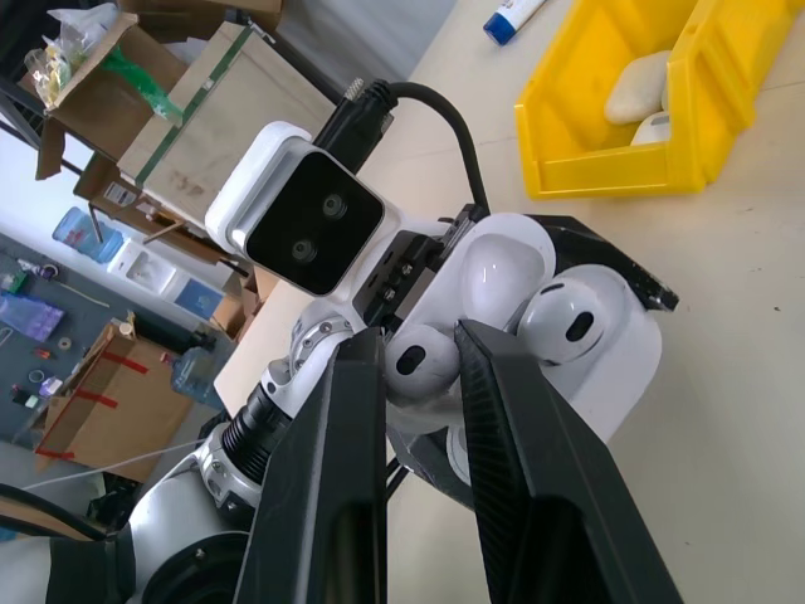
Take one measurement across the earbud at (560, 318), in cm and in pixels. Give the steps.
Physical size ≈ 1.7 cm
Edges: (537, 294), (590, 348)
Apparent size = √((590 − 537)² + (348 − 294)²) = 76 px
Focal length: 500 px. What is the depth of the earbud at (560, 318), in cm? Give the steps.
Distance = focal length × physical size / apparent size = 500 × 1.7 / 76 = 11.2 cm
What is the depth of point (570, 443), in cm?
6.4
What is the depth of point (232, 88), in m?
1.032
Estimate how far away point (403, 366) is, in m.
0.098
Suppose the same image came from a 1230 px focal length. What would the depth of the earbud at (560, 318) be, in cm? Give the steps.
Distance = focal length × physical size / apparent size = 1230 × 1.7 / 76 = 27.5 cm
